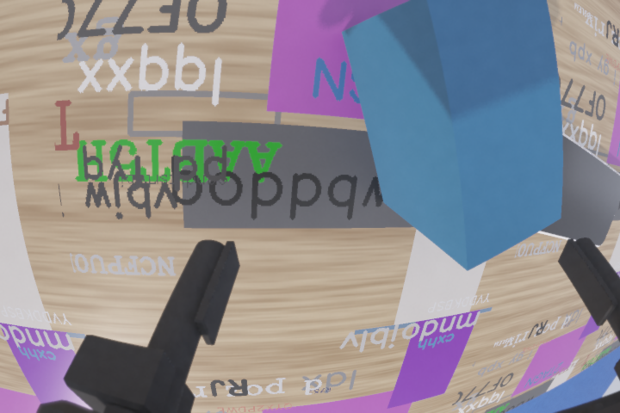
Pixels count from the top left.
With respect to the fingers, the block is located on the right.
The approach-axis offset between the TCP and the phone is 0.114 metres.
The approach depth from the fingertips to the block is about 0.013 metres.
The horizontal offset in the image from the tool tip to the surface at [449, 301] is 0.052 metres to the right.
